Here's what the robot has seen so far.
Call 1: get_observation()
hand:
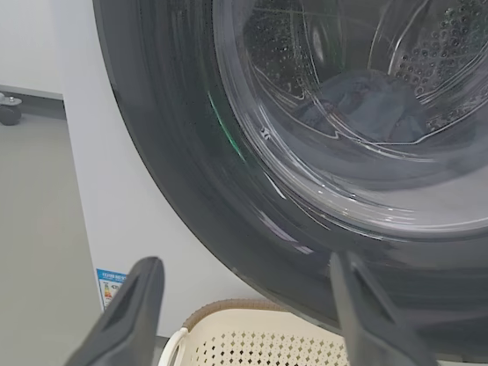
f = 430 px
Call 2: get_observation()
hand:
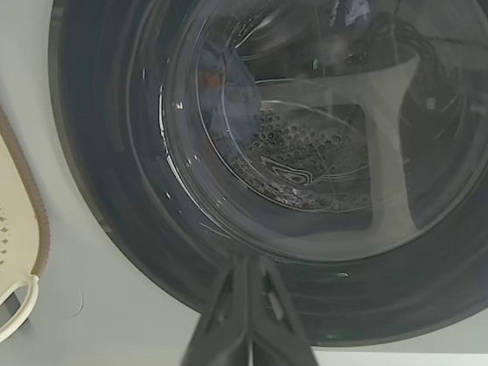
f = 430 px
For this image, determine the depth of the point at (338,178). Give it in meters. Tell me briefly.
0.40 meters or so.
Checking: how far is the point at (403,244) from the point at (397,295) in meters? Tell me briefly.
The distance is about 0.05 meters.
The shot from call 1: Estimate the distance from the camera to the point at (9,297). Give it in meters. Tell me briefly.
0.61 meters.
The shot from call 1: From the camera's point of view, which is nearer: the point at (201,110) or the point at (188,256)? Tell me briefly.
It looks like the point at (201,110) is nearer.
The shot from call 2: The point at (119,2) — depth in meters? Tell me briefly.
Estimated at 0.31 meters.
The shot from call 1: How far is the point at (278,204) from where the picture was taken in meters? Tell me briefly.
Estimated at 0.39 meters.
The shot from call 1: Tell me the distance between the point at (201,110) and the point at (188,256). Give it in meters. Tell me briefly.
It comes to 0.18 meters.
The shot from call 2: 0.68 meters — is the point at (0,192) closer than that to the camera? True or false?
True
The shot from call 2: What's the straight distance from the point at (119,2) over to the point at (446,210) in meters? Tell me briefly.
Close to 0.32 meters.
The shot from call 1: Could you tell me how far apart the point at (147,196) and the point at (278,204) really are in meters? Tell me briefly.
0.13 meters or so.
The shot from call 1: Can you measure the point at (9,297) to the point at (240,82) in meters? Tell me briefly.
approx 0.48 meters
